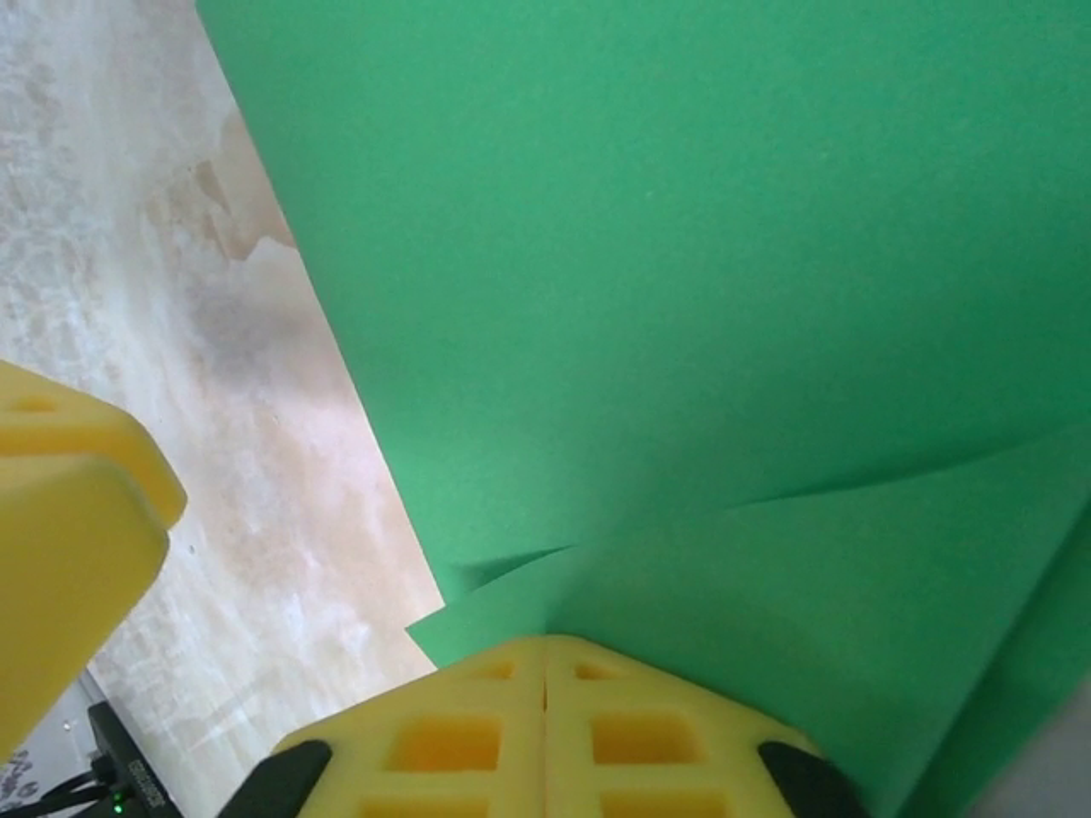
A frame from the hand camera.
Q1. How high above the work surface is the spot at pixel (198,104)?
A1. Its height is 0 mm.

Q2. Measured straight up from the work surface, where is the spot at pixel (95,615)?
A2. It's 47 mm up.

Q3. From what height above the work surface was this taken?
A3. It's 58 mm up.

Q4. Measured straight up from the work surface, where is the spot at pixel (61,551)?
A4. It's 48 mm up.

